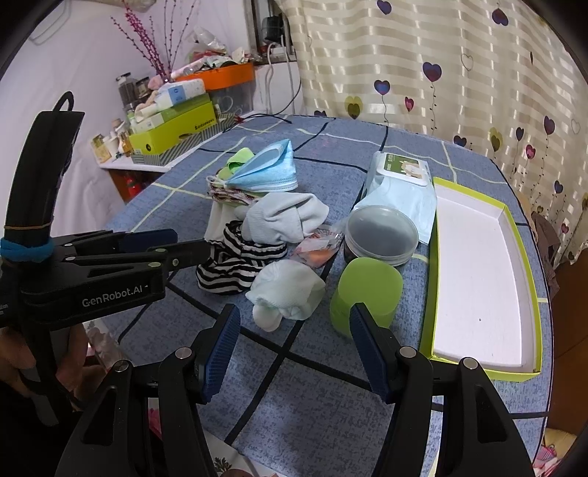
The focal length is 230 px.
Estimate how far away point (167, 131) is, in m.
0.517
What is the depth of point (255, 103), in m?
0.778
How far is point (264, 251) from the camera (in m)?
0.234
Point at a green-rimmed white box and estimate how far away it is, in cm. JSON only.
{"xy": [482, 307], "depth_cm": 18.2}
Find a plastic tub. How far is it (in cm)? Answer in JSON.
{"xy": [378, 232], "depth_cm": 19.5}
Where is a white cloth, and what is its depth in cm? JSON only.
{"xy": [286, 288], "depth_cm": 18.1}
